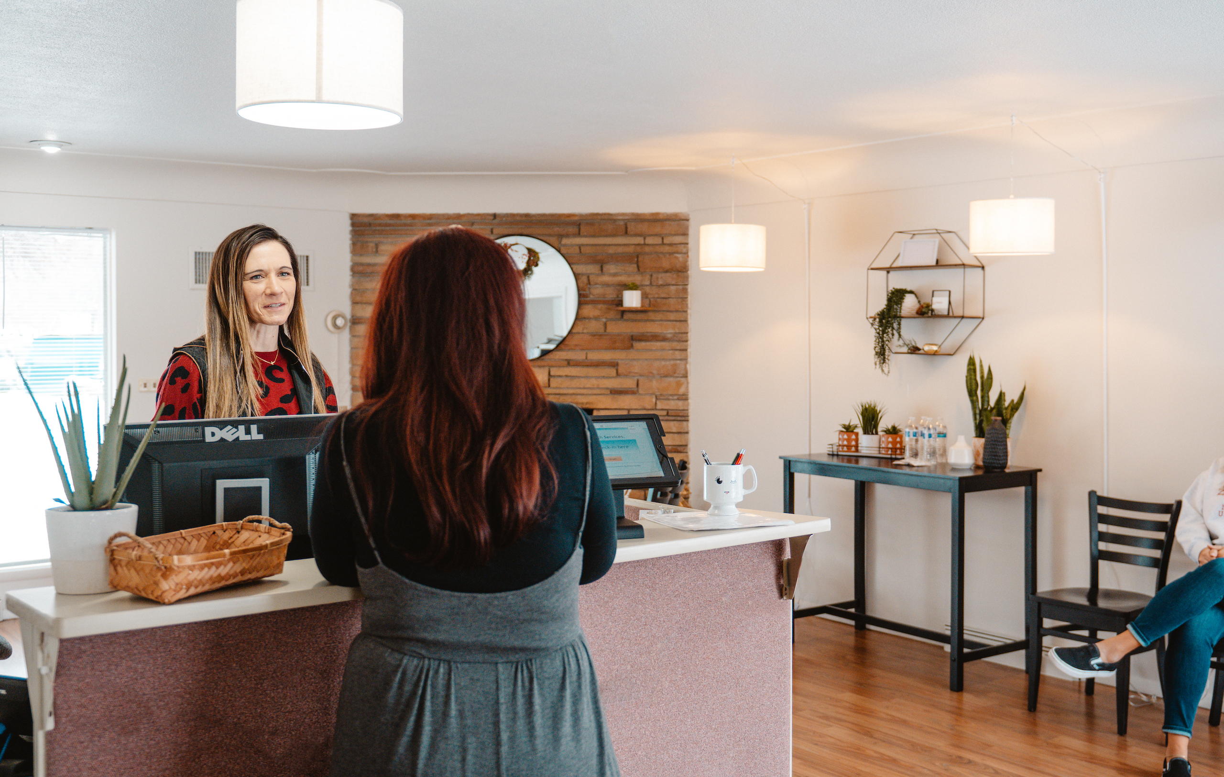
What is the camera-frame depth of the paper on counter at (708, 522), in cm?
236.5
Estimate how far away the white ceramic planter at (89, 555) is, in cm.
166.6
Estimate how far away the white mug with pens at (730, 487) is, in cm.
237.7
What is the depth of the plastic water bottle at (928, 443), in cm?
456.6
